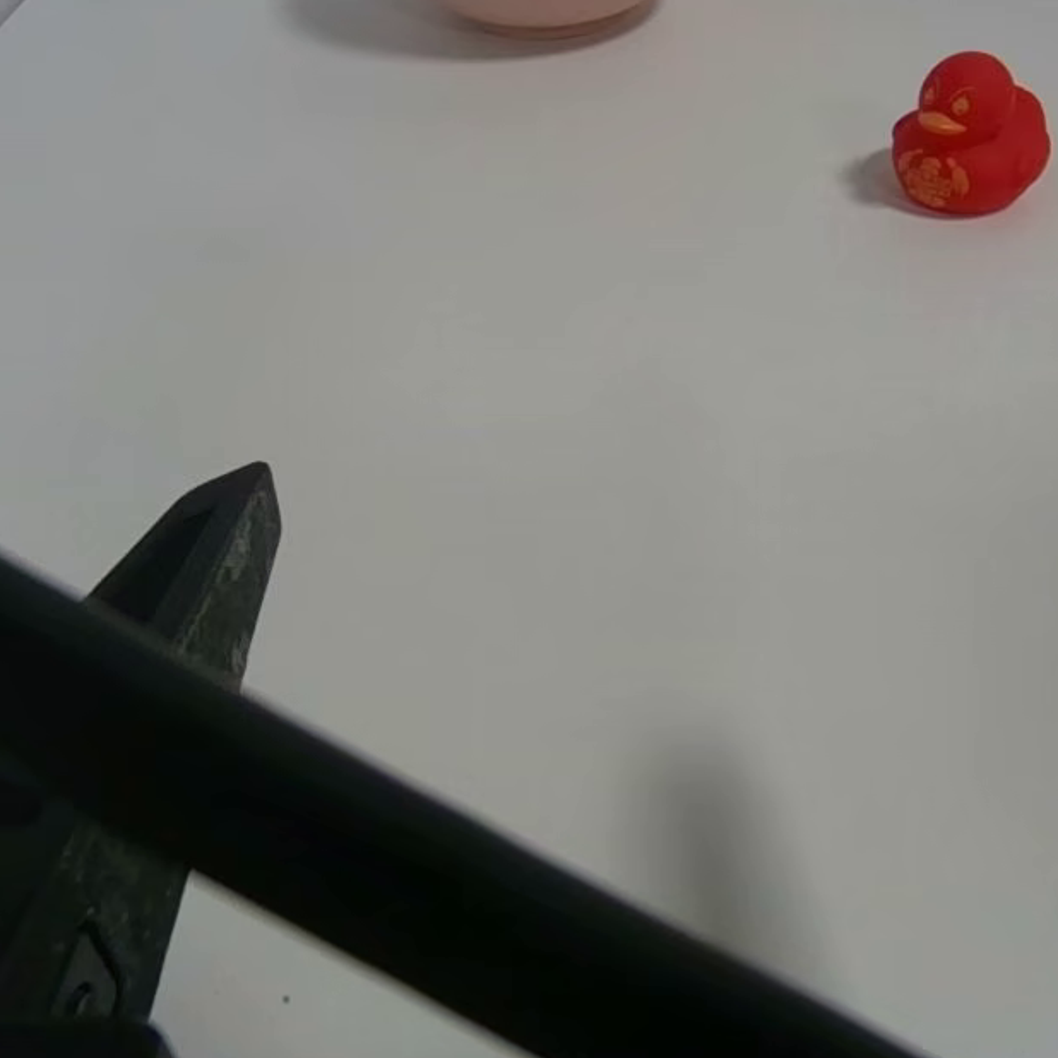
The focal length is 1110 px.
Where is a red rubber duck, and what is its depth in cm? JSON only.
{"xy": [971, 141], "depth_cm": 31.2}
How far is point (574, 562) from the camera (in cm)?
23.8
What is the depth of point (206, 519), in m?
0.107
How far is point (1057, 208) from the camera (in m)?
0.330
